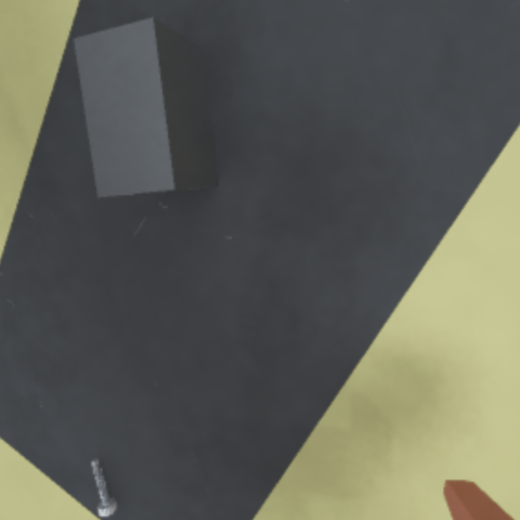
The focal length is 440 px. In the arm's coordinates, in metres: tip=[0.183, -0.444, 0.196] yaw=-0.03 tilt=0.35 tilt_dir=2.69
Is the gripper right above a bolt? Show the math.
Bolt: pixel (106, 500)
Where the gripper would land: (317, 312)
Error right in the image ~ -0.133 m
Error up in the image ~ -0.145 m
Image right, in the arm's axes = (cos(yaw), sin(yaw)) = (cos(-0.03), sin(-0.03)) = (1.000, -0.030)
Image up, in the arm's axes = (-sin(yaw), cos(yaw)) = (0.030, 1.000)
Move = error right * image right + error up * image up = -0.133 * (1.000, -0.030) + (-0.145) * (0.030, 1.000) = (-0.137, -0.141) m
Goal = tip + move = (0.183, -0.444) + (-0.137, -0.141) = (0.046, -0.585) m
Distance to move = sqrt((-0.137)**2 + (-0.141)**2) = 0.197 m
Lined up (within 0.02 m)? 0.197 >= 0.02, so no
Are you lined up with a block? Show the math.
Block: pixel (146, 110)
Where the gripper would land: (317, 312)
Error right in the image ~ -0.068 m
Error up in the image ~ 0.095 m
Image right, in the arm's axes = (cos(yaw), sin(yaw)) = (cos(-0.03), sin(-0.03)) = (1.000, -0.030)
Image up, in the arm's axes = (-sin(yaw), cos(yaw)) = (0.030, 1.000)
Move = error right * image right + error up * image up = -0.068 * (1.000, -0.030) + 0.095 * (0.030, 1.000) = (-0.065, 0.097) m
Goal = tip + move = (0.183, -0.444) + (-0.065, 0.097) = (0.118, -0.347) m
Distance to move = sqrt((-0.065)**2 + 0.097**2) = 0.117 m
Lined up (within 0.02 m)? 0.117 >= 0.02, so no
